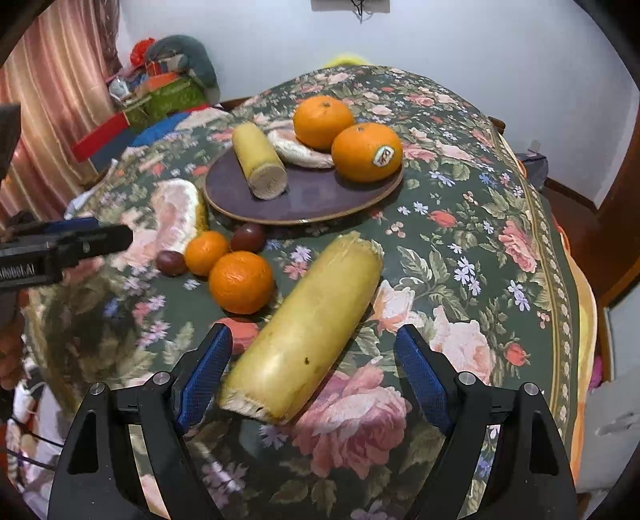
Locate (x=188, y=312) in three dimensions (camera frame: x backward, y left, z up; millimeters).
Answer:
(-139, 77, -30)

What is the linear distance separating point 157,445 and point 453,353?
14.0cm

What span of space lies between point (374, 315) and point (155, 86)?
1666 millimetres

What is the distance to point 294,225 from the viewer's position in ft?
0.601

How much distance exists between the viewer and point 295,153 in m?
0.223

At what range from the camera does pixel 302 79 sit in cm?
50.5

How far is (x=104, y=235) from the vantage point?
110mm

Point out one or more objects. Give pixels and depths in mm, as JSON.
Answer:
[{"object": "dark round plate", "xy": [312, 199], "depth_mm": 204}, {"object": "peeled pomelo wedge", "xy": [175, 216], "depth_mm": 185}]

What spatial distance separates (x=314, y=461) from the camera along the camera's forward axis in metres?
0.087

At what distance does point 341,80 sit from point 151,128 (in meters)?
0.825

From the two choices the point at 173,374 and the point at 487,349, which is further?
the point at 487,349

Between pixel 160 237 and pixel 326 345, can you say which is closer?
pixel 326 345

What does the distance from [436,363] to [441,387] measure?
0.044 feet

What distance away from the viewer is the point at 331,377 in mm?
115

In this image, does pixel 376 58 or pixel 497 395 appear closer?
pixel 497 395

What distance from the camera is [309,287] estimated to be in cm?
11.6

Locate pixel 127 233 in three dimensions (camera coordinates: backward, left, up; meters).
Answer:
(-0.128, 0.122, 0.021)

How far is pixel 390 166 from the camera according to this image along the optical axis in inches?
7.19
